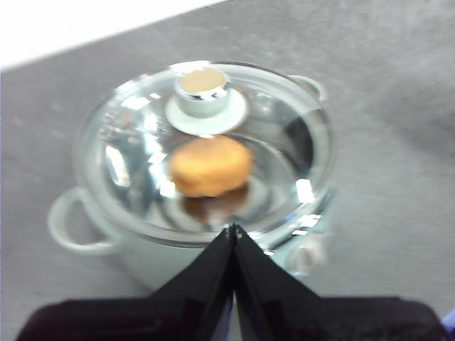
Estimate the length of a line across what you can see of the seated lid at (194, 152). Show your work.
True size ≈ 23.2 cm
Edge pixels: (76, 170), (330, 133)
Size in the image = √((330 - 76)² + (170 - 133)²) = 257 px
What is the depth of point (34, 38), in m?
0.649
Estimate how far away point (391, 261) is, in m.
0.358
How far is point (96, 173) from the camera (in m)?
0.290
